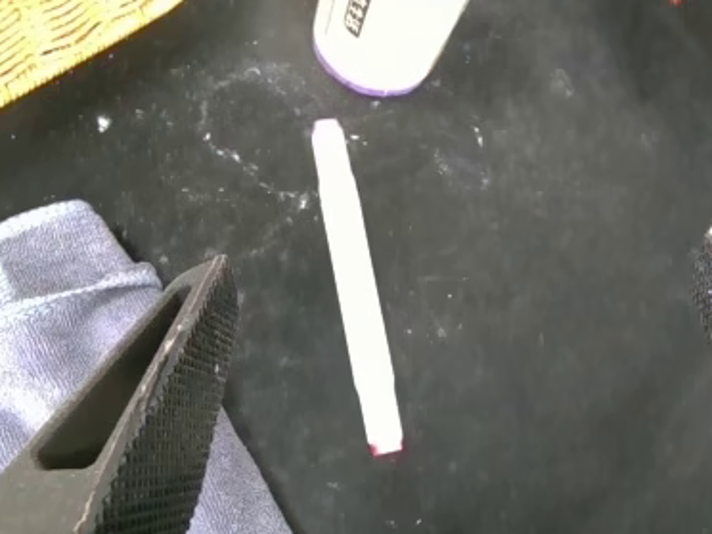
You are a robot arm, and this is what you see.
What depth does the camera see the marker at (355, 289) at? Answer in centimeters. Just the number.

27.2

camera to the spot at pixel (161, 123) distance pls
Answer in centimeters. Just the number.

28.7

How far off is the spot at pixel (194, 104) from whoever took this picture? Answer in centimeters. Just the number.

29.3

I want to know how far the spot at pixel (423, 427) is from the camera. Answer in centimeters. Just the number.

26.5

Report the depth value at the spot at pixel (358, 355). Answer in centimeters. Just the number.

26.5

If you measured from the camera, would the spot at pixel (64, 513) or the spot at pixel (194, 418) be closer?

spot at pixel (64, 513)

